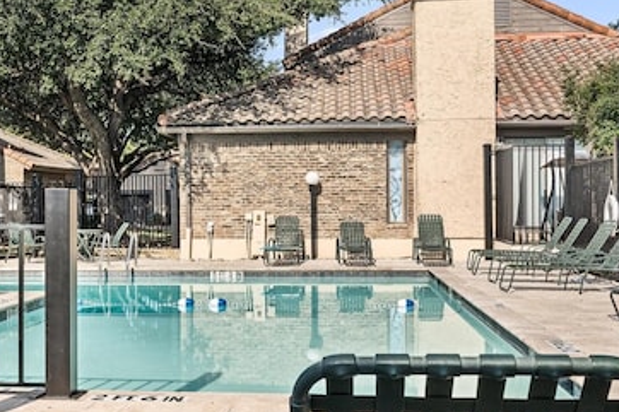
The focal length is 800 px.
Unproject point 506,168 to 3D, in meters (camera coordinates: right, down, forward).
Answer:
(4.07, -0.78, 16.95)

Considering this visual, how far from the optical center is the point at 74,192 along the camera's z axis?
4374 millimetres

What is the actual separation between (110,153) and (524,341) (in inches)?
627

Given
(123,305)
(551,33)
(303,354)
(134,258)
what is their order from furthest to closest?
(551,33), (134,258), (123,305), (303,354)

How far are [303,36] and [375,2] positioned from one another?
5.75 m

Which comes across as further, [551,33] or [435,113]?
[551,33]

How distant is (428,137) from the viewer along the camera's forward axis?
1737 centimetres

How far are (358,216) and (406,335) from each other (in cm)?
794

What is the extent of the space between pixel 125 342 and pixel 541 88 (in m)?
12.9

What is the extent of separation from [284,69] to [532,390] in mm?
21078

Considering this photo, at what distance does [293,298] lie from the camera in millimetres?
12877

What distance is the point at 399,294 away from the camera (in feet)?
43.5

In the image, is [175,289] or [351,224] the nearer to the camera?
[175,289]

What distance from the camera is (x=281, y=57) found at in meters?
23.2

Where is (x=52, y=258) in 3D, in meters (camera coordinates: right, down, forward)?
(-1.47, 0.30, 4.52)

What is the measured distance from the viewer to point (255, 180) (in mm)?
17721

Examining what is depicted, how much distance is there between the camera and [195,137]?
58.4ft

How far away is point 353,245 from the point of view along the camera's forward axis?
16104 millimetres

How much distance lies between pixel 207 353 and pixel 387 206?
963 centimetres

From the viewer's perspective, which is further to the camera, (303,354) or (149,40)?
(149,40)

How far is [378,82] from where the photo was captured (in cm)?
1945

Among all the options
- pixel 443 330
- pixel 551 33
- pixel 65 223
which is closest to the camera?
pixel 65 223

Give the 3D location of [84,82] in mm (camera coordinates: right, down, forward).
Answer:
(-4858, -2661, 17060)
